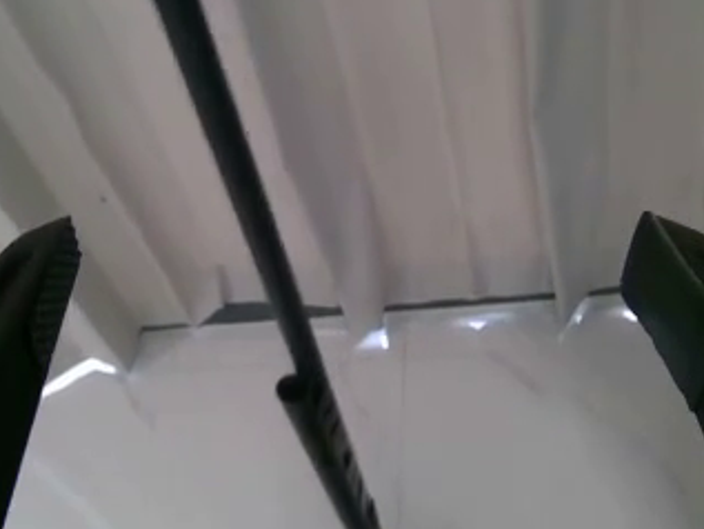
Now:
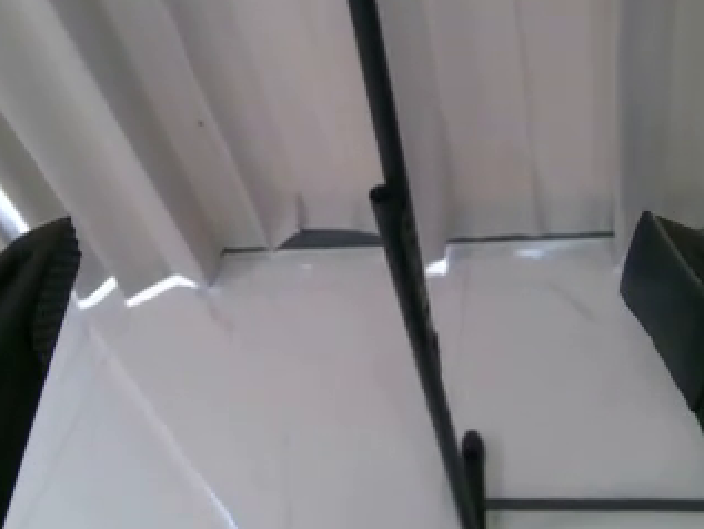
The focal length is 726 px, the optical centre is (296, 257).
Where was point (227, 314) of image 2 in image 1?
[147, 402]
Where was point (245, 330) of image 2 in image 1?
[168, 422]
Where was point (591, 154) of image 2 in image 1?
[531, 215]
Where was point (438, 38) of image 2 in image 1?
[358, 103]
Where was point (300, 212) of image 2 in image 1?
[223, 285]
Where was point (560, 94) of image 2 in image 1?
[495, 156]
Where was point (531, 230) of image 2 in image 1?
[470, 293]
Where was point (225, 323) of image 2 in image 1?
[146, 414]
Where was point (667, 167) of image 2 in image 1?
[611, 225]
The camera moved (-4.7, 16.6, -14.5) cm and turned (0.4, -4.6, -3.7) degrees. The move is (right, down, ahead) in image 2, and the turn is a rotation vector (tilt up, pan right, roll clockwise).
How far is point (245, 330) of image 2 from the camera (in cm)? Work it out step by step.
Same point in image 1: (168, 422)
Lens distortion: small
With the camera's turn undone = (168, 422) rotated by (-0.4, 4.6, 3.7) degrees = (217, 419)
Shift in y = 419 − 330 = 89 px
Pixels from centre = 419 − 257 = 162 px
Depth = (focal length × move down − pixels from centre × move ahead) ÷ shift = (726 × 16.6 − 162 × (-14.5)) ÷ 89 = (12051.6 − (-2349)) ÷ 89 = 14400.6 ÷ 89 = 161.8 cm
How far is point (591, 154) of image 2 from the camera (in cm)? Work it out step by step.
Same point in image 1: (531, 215)
Lens distortion: small
With the camera's turn undone = (531, 215) rotated by (-0.4, 4.6, 3.7) degrees = (599, 237)
Shift in y = 237 − 154 = 83 px
Pixels from centre = 237 − 257 = -20 px
Depth = (focal length × move down − pixels from centre × move ahead) ÷ shift = (726 × 16.6 − (-20) × (-14.5)) ÷ 83 = (12051.6 − 290) ÷ 83 = 11761.6 ÷ 83 = 141.7 cm
